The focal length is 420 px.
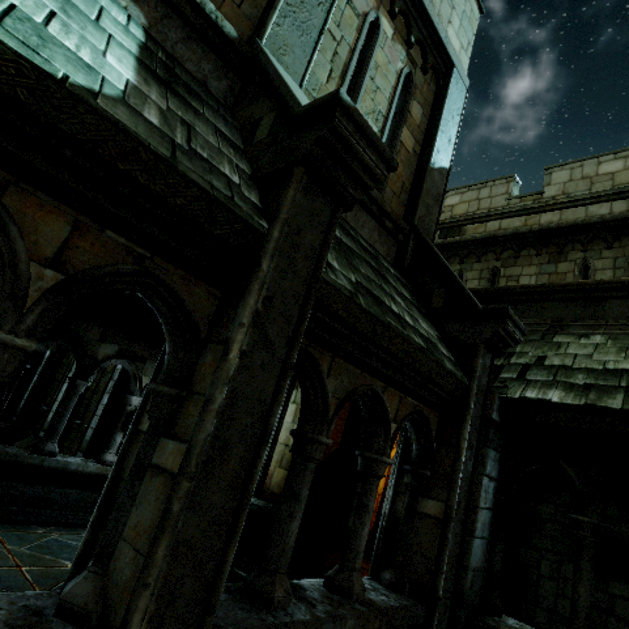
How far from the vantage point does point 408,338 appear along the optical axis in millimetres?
3883

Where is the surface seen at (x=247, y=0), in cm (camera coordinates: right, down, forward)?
(-68, -328, 455)

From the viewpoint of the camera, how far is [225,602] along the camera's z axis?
2.96m

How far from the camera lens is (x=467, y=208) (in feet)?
40.3

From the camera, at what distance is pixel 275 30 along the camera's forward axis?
14.7ft

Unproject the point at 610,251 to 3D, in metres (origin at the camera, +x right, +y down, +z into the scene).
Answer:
(6.90, -1.46, 9.18)

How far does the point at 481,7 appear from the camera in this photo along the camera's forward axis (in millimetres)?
8298

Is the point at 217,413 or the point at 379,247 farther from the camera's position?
the point at 379,247

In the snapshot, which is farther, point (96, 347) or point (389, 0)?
point (96, 347)

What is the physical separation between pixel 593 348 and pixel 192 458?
523 cm

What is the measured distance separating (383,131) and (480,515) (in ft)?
17.4

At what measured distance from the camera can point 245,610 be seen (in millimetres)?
2901

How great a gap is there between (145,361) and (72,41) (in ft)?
21.7

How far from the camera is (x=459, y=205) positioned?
12.5 metres

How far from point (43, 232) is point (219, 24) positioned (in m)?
3.03

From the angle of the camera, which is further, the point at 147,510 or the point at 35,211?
the point at 147,510

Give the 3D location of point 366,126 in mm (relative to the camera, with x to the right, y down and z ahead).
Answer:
(362, -1266, 2830)

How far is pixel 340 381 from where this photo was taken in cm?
364

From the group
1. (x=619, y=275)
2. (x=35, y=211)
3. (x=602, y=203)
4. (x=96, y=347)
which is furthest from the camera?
(x=602, y=203)

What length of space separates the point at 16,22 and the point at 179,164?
0.81 meters

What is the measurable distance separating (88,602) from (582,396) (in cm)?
472

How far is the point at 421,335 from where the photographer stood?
175 inches

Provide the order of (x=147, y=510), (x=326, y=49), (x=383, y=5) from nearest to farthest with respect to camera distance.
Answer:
(x=147, y=510) < (x=326, y=49) < (x=383, y=5)
